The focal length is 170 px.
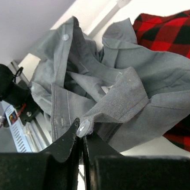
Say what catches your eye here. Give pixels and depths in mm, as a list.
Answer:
- shirt (128, 87): 170 mm

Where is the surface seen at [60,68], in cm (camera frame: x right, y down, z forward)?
(-5.8, -4.4, 27.5)

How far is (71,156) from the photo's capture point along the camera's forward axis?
0.070m

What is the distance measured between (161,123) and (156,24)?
11.23 inches

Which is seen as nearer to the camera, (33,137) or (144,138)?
(144,138)

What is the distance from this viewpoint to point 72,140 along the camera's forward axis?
0.092 metres

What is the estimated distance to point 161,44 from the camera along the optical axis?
34.0 cm

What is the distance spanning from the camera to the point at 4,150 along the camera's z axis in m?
0.457

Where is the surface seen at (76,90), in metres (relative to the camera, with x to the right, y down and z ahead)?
(-0.033, -0.008, 0.289)

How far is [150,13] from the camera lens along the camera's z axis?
1.414ft

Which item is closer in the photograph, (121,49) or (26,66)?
(121,49)

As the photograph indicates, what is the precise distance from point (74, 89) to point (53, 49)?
8.2 centimetres

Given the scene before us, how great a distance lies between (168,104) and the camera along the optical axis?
0.596 feet

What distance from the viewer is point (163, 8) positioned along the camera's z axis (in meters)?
0.415

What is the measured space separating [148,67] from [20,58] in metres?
0.667

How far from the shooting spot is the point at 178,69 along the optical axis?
8.62 inches

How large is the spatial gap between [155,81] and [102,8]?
0.415 meters

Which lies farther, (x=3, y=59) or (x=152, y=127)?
(x=3, y=59)
